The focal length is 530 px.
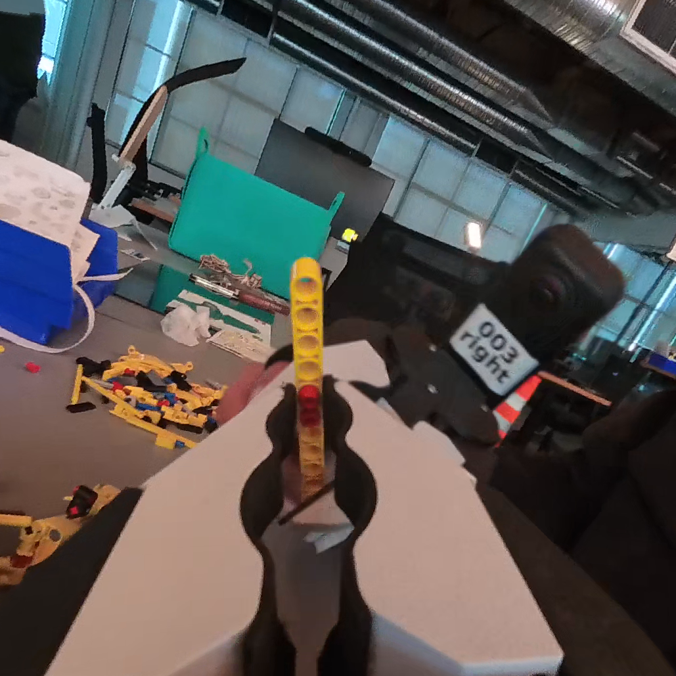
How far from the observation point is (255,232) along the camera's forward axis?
1486 millimetres

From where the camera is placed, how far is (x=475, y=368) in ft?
0.901

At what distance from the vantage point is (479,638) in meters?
0.064

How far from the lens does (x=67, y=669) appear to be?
5.7cm

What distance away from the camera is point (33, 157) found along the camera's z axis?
2.069 feet

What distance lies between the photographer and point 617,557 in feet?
1.163

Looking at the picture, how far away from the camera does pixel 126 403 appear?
44.5 cm

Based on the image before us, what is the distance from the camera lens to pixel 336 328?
0.749ft

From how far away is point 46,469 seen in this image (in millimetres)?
323
